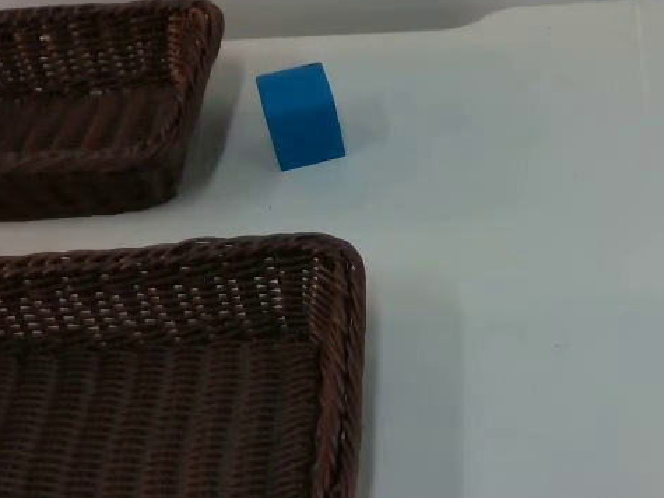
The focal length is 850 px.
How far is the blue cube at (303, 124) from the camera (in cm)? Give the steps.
Actual span: about 6.7 cm
Edges: (289, 69), (313, 164)
Apparent span = sqrt((313 - 289)^2 + (164 - 69)^2) = 98 px
Depth = focal length * actual span / apparent span = 850 * 6.7 / 98 = 58.1 cm
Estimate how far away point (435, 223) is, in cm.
57.1
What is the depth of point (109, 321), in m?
0.500
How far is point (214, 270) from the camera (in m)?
0.480
